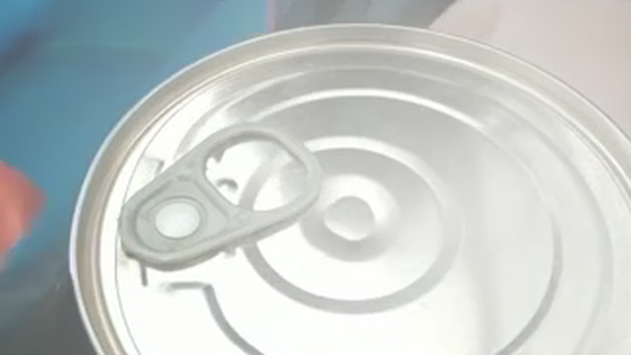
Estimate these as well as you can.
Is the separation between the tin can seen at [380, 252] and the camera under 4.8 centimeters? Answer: No.
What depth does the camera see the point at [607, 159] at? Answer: About 8.8 centimeters.
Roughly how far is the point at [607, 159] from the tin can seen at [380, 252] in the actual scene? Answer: About 3.4 centimeters.
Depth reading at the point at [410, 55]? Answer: About 10.1 centimeters.
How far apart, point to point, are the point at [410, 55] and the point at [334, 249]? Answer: About 3.6 centimeters.
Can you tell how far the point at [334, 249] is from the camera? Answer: About 8.3 centimeters.
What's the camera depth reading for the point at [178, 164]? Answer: About 8.7 centimeters.
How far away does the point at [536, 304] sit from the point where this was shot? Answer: About 7.7 centimeters.
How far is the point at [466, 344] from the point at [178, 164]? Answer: About 4.4 centimeters.
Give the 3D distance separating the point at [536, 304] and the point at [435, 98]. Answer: About 3.5 centimeters.
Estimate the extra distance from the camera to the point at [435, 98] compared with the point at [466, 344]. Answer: About 2.3 centimeters.
